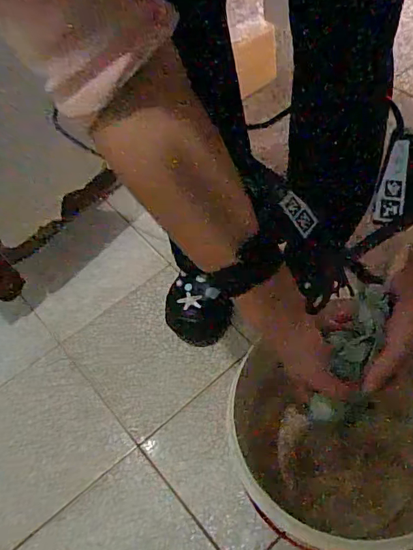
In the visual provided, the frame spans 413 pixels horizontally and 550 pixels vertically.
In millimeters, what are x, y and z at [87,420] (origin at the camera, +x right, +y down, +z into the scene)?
(-197, 249, 770)

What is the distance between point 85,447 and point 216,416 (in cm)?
21.7

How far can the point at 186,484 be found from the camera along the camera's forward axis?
0.680 metres

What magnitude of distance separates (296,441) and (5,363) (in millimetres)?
634

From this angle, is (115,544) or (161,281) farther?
(161,281)

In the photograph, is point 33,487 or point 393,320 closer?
point 393,320

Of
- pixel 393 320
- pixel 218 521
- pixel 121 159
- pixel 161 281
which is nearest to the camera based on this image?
pixel 121 159

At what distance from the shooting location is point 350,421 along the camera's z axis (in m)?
0.395

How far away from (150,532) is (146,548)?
0.87 inches

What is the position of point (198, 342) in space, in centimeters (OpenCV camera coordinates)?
(-1.1, 11.8, 76.3)

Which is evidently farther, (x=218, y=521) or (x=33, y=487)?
(x=33, y=487)

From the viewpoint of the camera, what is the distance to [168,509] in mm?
664

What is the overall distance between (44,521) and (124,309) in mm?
375

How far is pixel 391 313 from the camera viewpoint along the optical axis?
37.8 centimetres

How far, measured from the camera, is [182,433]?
0.723 meters

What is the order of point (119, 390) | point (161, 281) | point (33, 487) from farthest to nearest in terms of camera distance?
point (161, 281) → point (119, 390) → point (33, 487)

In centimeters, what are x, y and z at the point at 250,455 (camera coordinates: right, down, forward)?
(4.3, 17.8, 42.1)

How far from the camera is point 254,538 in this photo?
616 millimetres

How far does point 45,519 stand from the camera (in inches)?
26.71

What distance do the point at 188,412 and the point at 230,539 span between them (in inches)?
8.11

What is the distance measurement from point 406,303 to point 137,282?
0.619 metres

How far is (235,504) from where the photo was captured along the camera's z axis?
651 mm

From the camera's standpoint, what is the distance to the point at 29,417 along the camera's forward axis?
779 mm
